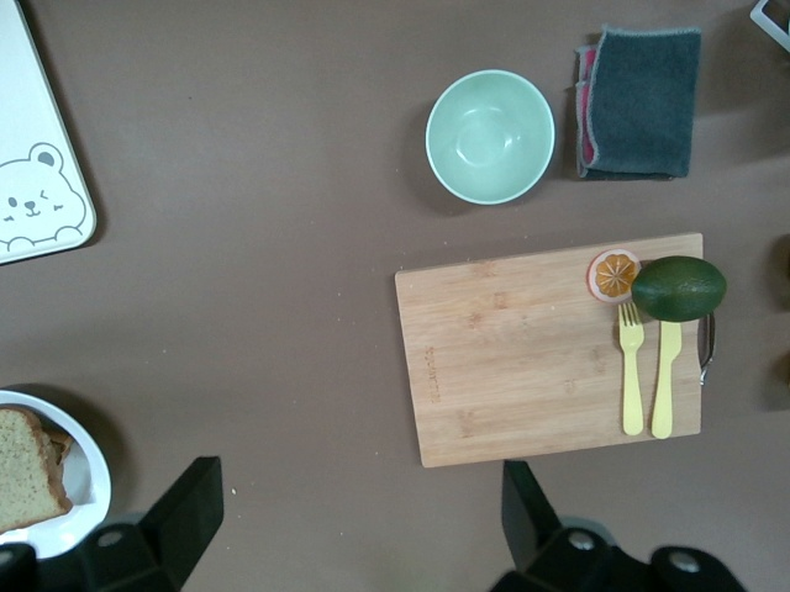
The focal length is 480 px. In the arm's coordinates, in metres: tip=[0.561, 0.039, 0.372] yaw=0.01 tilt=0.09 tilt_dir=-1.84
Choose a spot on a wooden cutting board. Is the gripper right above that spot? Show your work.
Wooden cutting board: pixel (514, 357)
Where the gripper would land: (393, 282)
Gap right in the picture ≈ 0.134 m
Gap up in the picture ≈ -0.084 m
Picture right, in the arm's axes = (cos(yaw), sin(yaw)) = (cos(0.01), sin(0.01)) = (1.000, 0.010)
Picture up, in the arm's axes = (-sin(yaw), cos(yaw)) = (-0.010, 1.000)
Move = gap right × picture right + gap up × picture up = 0.134 × (1.000, 0.010) + (-0.084) × (-0.010, 1.000) = (0.135, -0.083) m
New position = tip + move = (0.561, 0.039) + (0.135, -0.083) = (0.696, -0.044) m
Length of the move = √(0.135² + (-0.083)²) = 0.158 m
Lined up (within 0.02 m)? 0.158 ≥ 0.02, so no
